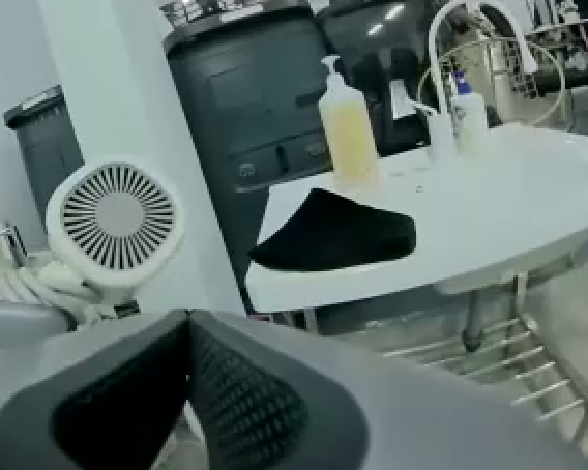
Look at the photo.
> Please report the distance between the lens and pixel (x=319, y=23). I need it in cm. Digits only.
112.8
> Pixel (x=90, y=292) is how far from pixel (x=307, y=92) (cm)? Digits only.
92.5
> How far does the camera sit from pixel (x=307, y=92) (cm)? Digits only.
92.2
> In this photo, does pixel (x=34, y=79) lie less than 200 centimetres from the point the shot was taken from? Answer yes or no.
Yes
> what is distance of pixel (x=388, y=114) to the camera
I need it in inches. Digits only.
50.8
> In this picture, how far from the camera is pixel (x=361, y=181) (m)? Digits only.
0.749
